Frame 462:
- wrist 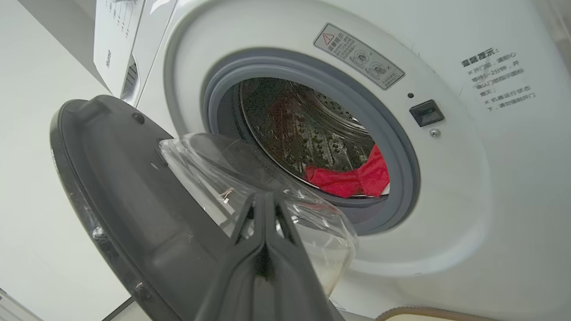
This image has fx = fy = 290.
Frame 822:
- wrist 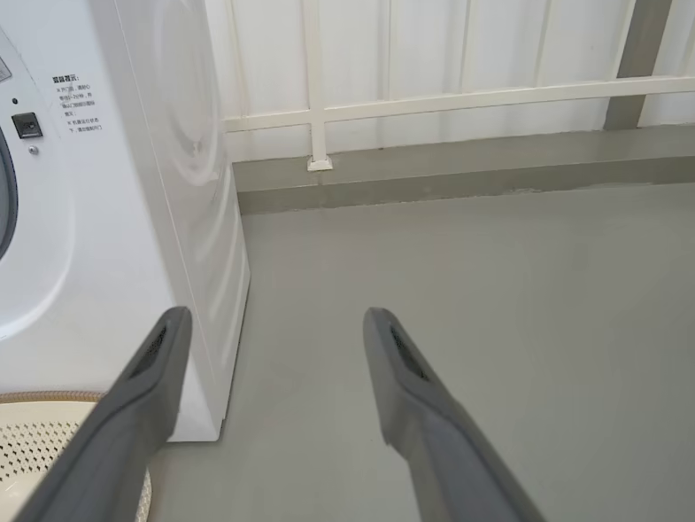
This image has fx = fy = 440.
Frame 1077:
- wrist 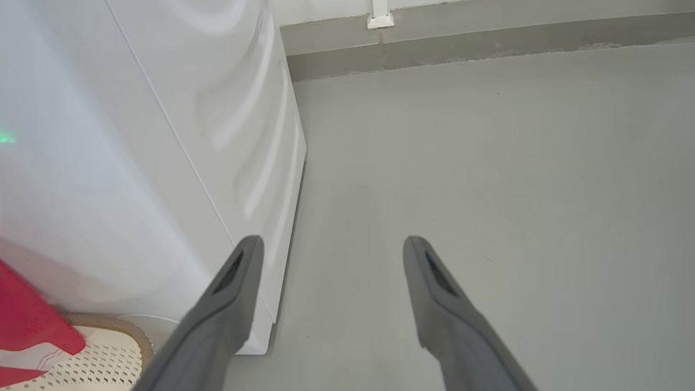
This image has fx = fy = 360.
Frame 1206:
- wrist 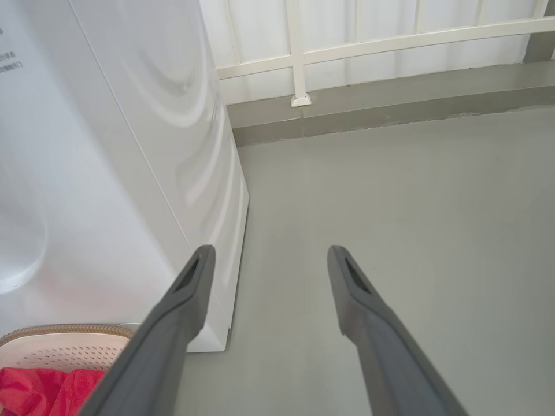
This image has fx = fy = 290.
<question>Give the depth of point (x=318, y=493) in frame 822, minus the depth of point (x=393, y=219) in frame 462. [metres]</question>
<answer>0.152</answer>
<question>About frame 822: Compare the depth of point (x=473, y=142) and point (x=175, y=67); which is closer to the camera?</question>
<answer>point (x=175, y=67)</answer>
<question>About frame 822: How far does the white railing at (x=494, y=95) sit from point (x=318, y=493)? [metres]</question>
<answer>1.203</answer>
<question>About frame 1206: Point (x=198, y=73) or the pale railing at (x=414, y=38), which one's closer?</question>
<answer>point (x=198, y=73)</answer>
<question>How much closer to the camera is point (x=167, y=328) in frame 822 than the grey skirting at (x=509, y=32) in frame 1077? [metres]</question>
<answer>0.857</answer>
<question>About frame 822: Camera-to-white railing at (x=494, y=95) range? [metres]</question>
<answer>1.353</answer>
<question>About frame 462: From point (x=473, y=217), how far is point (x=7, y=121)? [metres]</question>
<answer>1.357</answer>
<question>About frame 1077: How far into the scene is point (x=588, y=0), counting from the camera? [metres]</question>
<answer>1.027</answer>
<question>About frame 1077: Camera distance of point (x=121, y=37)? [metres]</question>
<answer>0.207</answer>
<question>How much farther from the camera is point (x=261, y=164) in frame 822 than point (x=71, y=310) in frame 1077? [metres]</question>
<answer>1.086</answer>
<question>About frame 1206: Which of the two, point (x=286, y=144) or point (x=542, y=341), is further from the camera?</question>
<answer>point (x=286, y=144)</answer>
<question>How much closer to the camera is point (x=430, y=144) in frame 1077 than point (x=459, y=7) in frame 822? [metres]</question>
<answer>0.541</answer>
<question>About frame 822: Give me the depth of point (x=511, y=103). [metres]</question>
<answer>1.386</answer>
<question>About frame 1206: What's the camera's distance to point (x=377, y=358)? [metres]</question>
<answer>0.065</answer>
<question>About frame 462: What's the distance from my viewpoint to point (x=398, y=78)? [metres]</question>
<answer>0.261</answer>
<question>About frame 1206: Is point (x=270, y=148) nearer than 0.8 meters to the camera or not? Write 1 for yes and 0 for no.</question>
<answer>0</answer>
